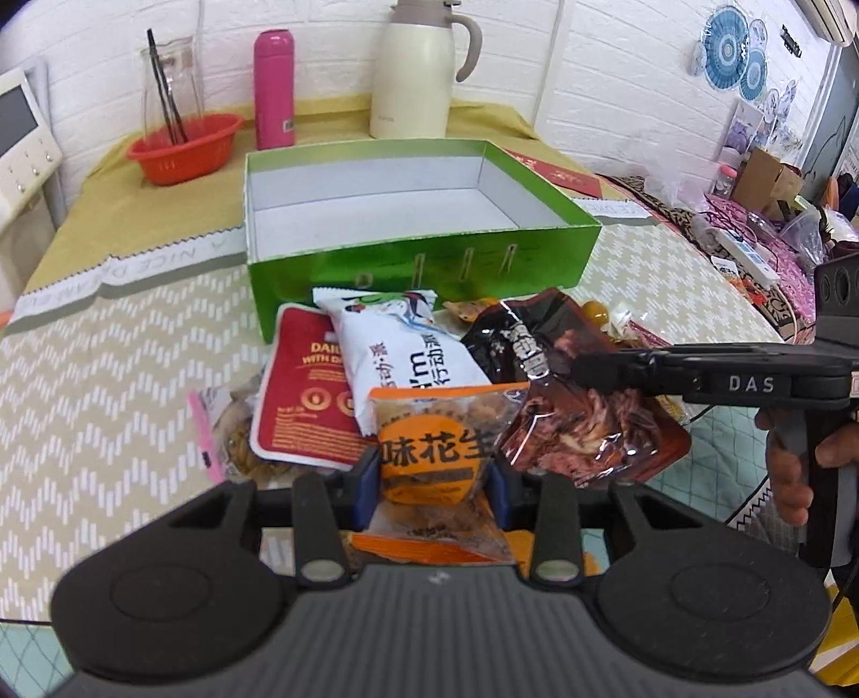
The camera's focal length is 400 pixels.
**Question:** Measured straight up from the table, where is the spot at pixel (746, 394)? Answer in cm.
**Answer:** Its height is 11.5 cm.

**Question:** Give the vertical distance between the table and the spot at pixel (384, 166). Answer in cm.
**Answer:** It's 3.7 cm up.

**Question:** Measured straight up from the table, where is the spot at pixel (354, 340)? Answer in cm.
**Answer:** Its height is 5.1 cm.

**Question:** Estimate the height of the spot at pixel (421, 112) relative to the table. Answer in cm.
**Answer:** Its height is 5.3 cm.

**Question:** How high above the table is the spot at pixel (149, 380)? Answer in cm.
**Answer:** Its height is 0.0 cm.

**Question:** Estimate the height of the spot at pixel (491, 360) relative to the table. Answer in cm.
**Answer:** Its height is 4.6 cm.

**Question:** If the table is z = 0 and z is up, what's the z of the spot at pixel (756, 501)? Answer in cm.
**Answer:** It's 0.0 cm up.

